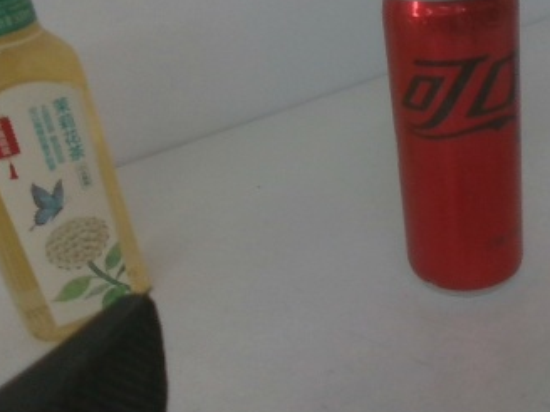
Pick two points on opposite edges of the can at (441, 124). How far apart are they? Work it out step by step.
True size ≈ 5.3 cm
Opposite edges: (394, 125), (518, 123)
Apparent size = √((518 − 394)² + (125 − 123)²) = 124 px
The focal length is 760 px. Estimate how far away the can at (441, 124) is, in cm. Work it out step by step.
Distance from the camera = focal length × true size / apparent size = 760 × 5.3 / 124 = 32.5 cm
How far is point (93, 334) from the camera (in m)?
0.099
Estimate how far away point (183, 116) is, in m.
0.551
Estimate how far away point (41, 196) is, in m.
0.332
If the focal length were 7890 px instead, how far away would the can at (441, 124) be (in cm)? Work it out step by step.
Distance from the camera = focal length × true size / apparent size = 7890 × 5.3 / 124 = 337.2 cm
